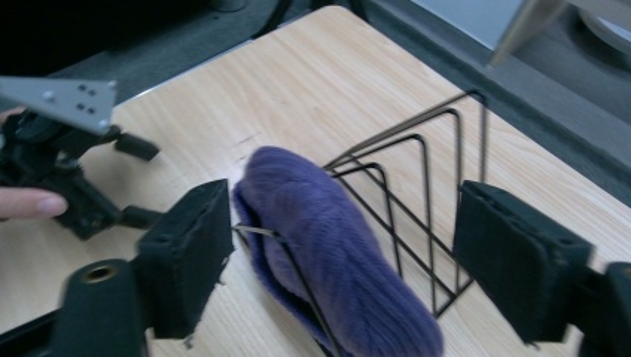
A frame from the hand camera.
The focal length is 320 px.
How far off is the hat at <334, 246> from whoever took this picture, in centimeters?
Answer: 14.3
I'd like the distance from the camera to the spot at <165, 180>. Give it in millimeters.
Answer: 364
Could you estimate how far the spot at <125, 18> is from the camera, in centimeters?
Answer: 123.0
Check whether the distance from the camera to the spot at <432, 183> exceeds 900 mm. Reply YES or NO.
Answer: NO
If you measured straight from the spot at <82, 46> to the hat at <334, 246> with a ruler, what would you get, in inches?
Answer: 57.1
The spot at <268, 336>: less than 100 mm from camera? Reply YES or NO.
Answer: NO
